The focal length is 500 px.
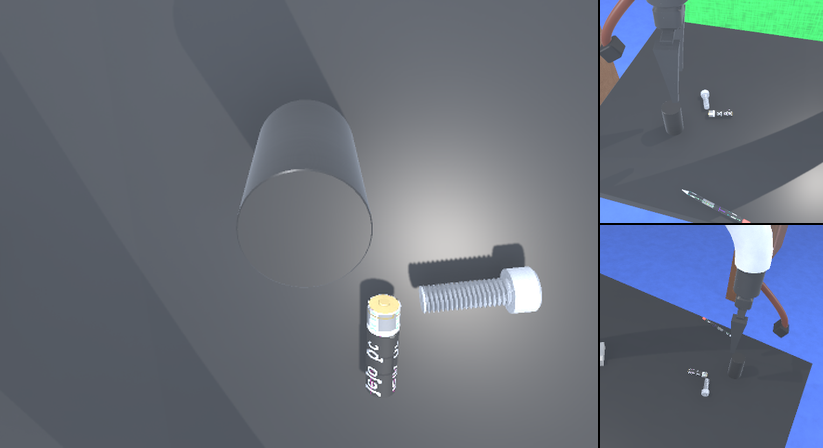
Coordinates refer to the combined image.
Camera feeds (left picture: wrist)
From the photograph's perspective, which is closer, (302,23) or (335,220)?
(335,220)

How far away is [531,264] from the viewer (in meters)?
0.213

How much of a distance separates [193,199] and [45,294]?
3.41 inches

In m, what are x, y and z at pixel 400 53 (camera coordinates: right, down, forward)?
(0.035, -0.059, 0.172)

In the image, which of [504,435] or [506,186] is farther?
[504,435]

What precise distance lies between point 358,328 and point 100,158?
0.134m

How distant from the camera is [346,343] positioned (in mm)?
237

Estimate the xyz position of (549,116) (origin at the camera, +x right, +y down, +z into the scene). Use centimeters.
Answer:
(9.1, -3.9, 18.2)

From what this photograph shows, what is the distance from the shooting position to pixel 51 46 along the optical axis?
6.83 inches

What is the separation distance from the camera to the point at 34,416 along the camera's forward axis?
265 mm

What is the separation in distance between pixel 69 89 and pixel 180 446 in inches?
7.70

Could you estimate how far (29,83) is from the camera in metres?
0.180

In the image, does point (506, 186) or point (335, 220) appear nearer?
point (335, 220)

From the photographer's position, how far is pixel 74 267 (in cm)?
21.8

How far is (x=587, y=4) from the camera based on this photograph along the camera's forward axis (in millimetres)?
164

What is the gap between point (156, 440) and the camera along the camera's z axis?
272 mm

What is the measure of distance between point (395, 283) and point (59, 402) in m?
0.184
